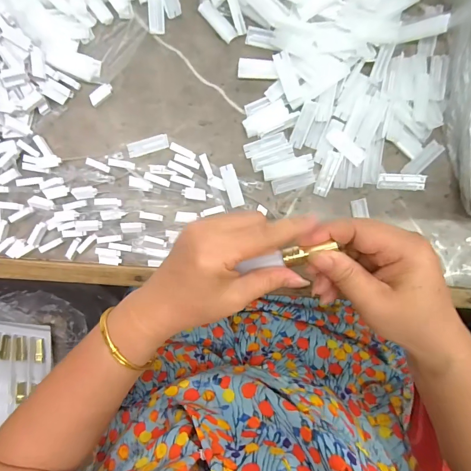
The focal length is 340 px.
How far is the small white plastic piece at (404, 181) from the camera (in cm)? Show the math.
Opposite edges: (377, 181), (425, 183)
True size ≈ 4.7 cm
Size in the image = sqrt((425 - 377)^2 + (183 - 181)^2) = 48 px
Distance = focal length * true size / size in the image = 340 * 4.7 / 48 = 33.3 cm
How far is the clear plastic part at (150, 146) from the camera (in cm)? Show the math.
Opposite edges: (127, 152), (168, 140)
True size ≈ 4.3 cm
Size in the image = sqrt((168 - 127)^2 + (152 - 140)^2) = 43 px
Distance = focal length * true size / size in the image = 340 * 4.3 / 43 = 34.0 cm
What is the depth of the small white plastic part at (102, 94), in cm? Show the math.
Opposite edges: (90, 102), (111, 85)
True size ≈ 2.7 cm
Size in the image = sqrt((111 - 90)^2 + (102 - 85)^2) = 27 px
Distance = focal length * true size / size in the image = 340 * 2.7 / 27 = 34.0 cm
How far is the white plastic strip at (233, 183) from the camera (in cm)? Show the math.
Opposite edges: (225, 165), (239, 207)
True size ≈ 4.4 cm
Size in the image = sqrt((239 - 225)^2 + (207 - 165)^2) = 44 px
Distance = focal length * true size / size in the image = 340 * 4.4 / 44 = 34.0 cm
